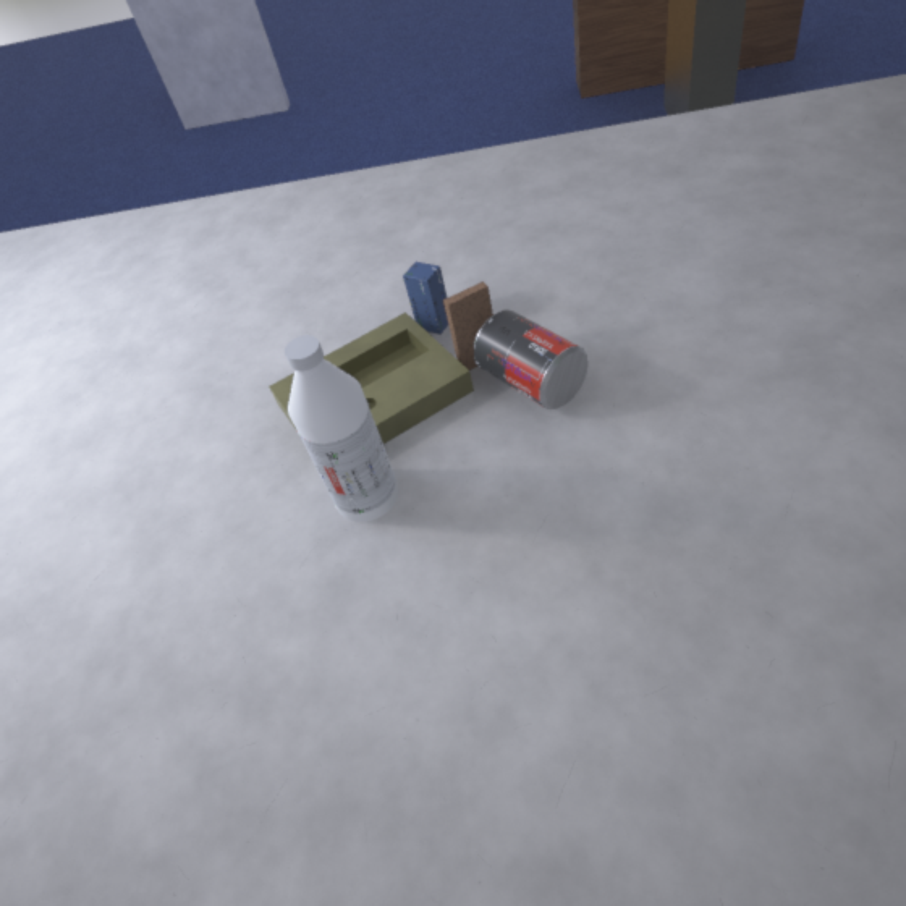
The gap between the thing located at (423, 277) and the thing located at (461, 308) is 2.7 in.
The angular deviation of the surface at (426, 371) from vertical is 90 degrees.
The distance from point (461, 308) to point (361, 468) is 8.8 in.
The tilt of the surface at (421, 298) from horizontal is 90 degrees.
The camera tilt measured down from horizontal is 48 degrees.
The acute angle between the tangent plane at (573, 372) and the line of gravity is 0 degrees.
